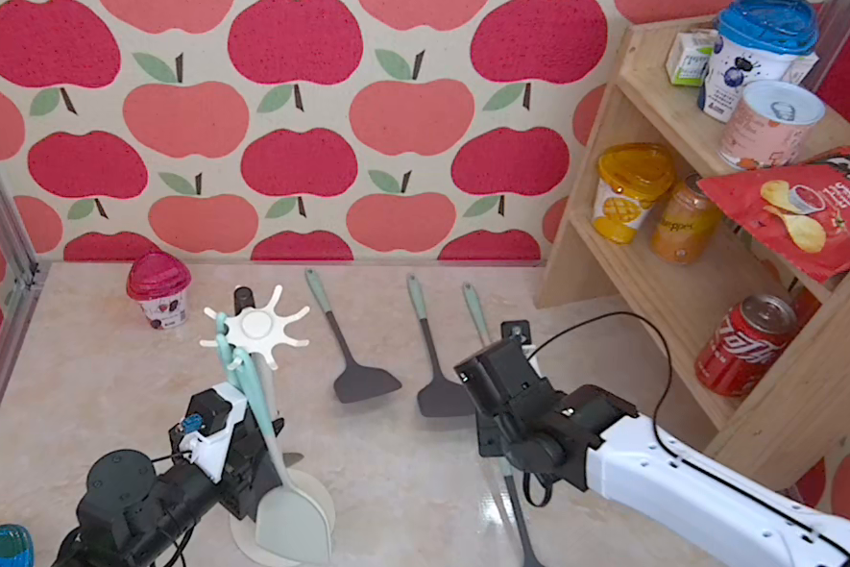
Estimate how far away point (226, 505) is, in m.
0.70
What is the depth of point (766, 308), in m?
0.74
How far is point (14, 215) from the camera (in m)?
1.19
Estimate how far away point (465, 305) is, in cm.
117.4
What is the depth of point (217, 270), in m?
1.23
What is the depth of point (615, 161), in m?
0.91
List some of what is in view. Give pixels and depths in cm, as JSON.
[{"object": "wooden shelf unit", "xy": [762, 360], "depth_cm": 73.6}, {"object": "yellow mango cup", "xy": [633, 175], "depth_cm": 90.9}, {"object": "red chips bag", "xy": [817, 219], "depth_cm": 63.4}, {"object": "orange schweppes can", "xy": [684, 225], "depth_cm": 88.4}, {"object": "pink tin can", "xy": [767, 125], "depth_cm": 68.1}, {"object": "red cola can", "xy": [740, 350], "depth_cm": 73.9}]
